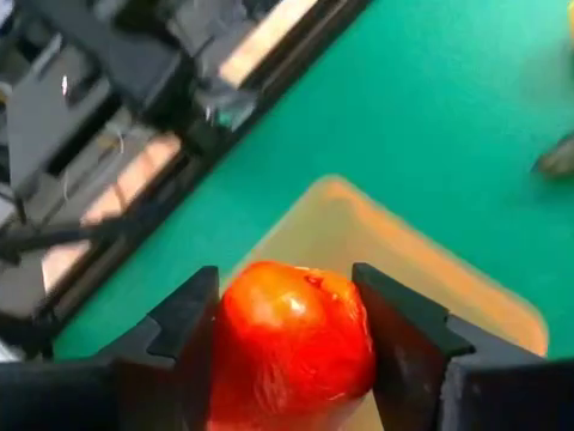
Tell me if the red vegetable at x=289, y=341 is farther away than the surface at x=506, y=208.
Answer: no
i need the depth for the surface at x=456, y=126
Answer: Estimated at 36.0 cm.
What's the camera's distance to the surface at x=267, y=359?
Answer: It's roughly 8.2 cm from the lens.
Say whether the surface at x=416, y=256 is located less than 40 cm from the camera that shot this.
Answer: yes
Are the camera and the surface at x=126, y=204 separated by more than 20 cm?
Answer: yes
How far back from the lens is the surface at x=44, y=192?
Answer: Approximately 74.3 cm.
